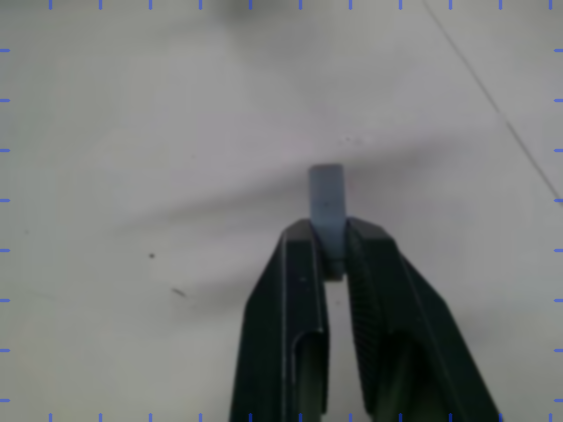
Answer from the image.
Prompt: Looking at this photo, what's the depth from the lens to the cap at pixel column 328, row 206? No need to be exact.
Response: 9 centimeters

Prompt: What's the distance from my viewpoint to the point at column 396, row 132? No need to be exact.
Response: 21 centimeters

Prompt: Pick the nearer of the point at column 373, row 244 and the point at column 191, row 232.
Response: the point at column 373, row 244

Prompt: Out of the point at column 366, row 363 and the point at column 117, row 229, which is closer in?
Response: the point at column 366, row 363

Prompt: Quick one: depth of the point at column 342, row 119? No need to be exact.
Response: 21 centimeters

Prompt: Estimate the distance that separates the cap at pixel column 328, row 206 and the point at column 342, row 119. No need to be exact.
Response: 13 centimeters

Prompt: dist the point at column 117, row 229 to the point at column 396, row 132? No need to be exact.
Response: 17 centimeters

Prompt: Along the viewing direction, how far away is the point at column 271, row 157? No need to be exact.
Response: 19 centimeters

